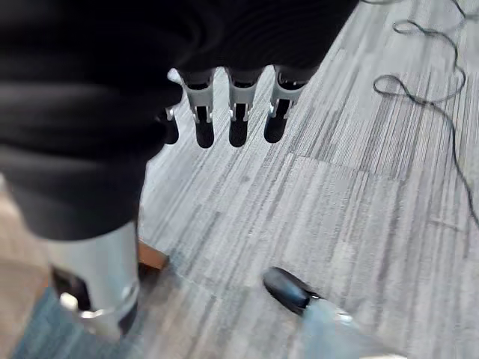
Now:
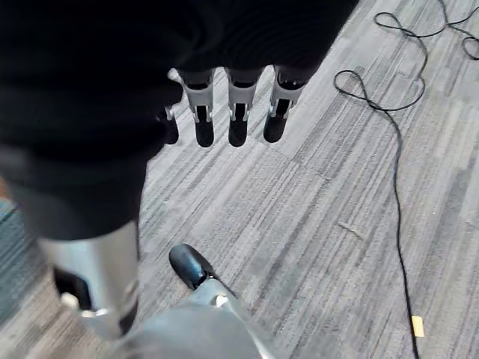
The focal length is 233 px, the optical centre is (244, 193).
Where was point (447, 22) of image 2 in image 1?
on the gripper
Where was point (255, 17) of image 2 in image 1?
on the gripper
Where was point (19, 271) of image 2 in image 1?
out of view
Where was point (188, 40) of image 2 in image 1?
on the gripper
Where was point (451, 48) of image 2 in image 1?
on the gripper
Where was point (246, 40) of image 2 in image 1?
on the gripper
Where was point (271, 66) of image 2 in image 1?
on the gripper
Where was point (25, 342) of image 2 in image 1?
out of view
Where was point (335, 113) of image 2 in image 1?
on the gripper
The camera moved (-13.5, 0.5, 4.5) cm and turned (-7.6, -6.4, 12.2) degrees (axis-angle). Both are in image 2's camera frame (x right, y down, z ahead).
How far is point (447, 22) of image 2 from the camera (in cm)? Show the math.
Match in image 1: it moves with the camera, so can't triangulate
Estimated depth ≈ 4.5 cm
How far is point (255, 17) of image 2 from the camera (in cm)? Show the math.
Match in image 1: it moves with the camera, so can't triangulate
Estimated depth ≈ 6.0 cm
